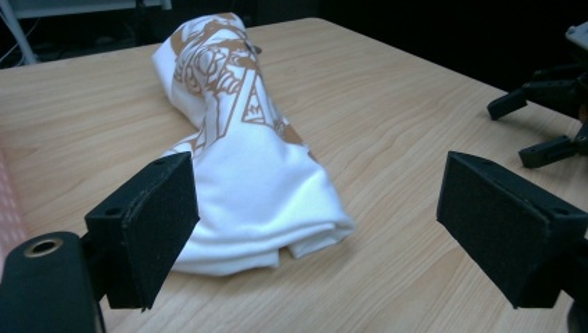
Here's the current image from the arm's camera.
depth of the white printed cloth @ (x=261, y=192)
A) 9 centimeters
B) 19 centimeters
B) 19 centimeters
